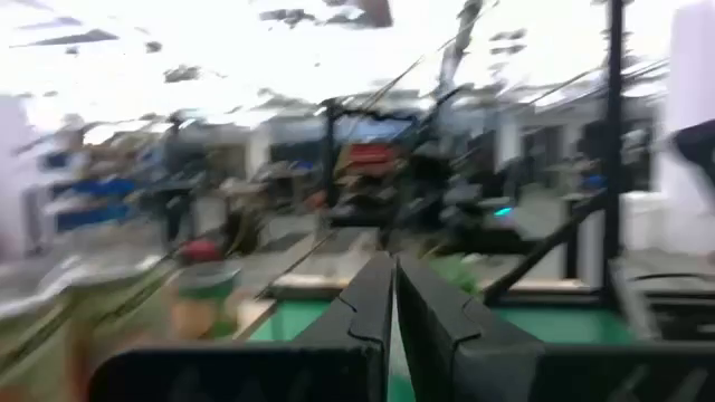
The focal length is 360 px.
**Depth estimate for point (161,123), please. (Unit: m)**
4.40

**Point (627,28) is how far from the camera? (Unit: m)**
0.66

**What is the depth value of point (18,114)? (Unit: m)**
4.01

